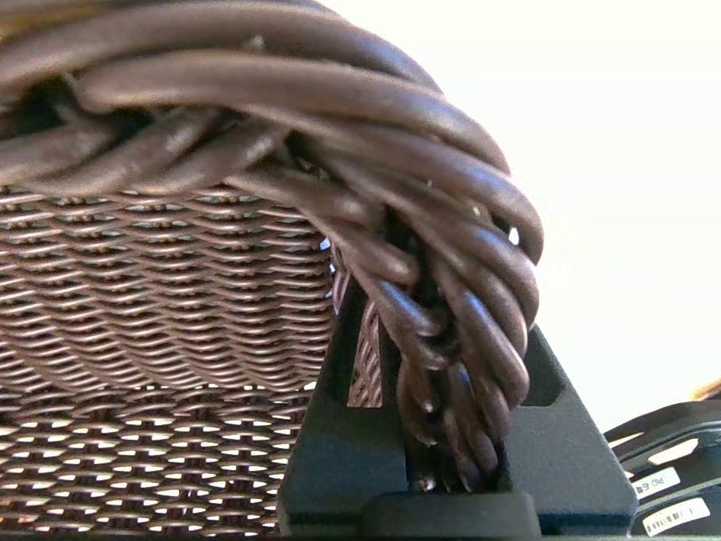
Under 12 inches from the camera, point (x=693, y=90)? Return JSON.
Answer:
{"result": true}
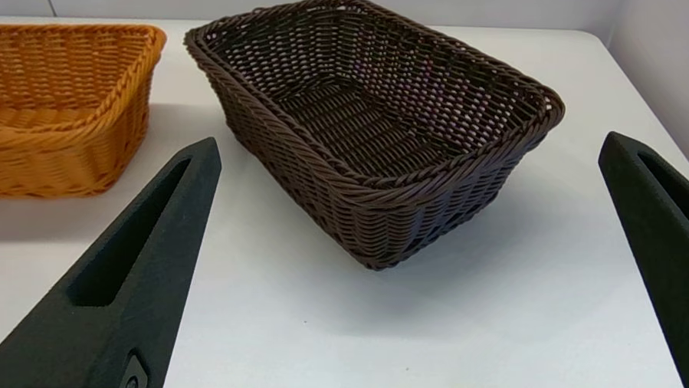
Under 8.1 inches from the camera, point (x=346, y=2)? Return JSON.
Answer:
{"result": false}
